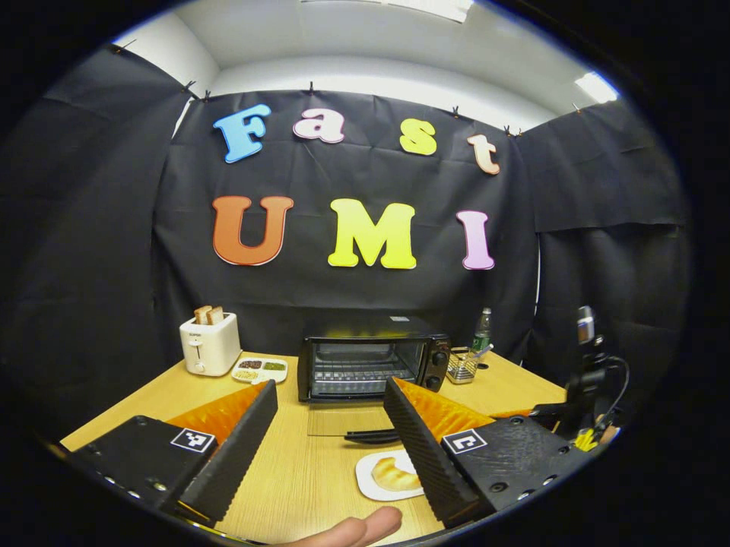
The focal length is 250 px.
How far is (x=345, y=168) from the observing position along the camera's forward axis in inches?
34.82

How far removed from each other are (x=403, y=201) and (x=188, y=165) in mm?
883

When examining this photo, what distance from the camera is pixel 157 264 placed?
25.38 inches

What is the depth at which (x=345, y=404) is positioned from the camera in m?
0.475

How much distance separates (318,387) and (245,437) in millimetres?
442

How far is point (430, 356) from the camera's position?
47.8cm

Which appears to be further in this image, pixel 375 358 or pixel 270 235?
pixel 270 235

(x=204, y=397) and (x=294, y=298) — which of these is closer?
(x=204, y=397)

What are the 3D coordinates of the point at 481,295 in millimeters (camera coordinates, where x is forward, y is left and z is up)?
(966, -509, -107)

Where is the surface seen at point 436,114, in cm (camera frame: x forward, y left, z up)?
(98.4, -41.4, 95.1)

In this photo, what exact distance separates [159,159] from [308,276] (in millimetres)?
808

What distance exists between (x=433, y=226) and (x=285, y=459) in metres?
0.975

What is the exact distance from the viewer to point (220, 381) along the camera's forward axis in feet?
1.530

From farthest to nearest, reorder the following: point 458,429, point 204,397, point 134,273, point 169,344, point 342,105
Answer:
point 342,105 > point 169,344 > point 134,273 > point 204,397 > point 458,429

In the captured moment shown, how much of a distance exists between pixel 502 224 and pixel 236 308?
1.203 metres

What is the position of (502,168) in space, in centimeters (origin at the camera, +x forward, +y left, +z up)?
(101.0, -73.5, 61.7)

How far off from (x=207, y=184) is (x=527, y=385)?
133.4cm

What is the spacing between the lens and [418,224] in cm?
94.3

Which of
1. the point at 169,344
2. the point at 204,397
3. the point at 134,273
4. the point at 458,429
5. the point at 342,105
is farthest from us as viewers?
the point at 342,105

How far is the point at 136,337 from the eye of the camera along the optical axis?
1.730ft

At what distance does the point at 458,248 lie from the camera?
0.956m

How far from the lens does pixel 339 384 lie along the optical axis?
0.480 metres
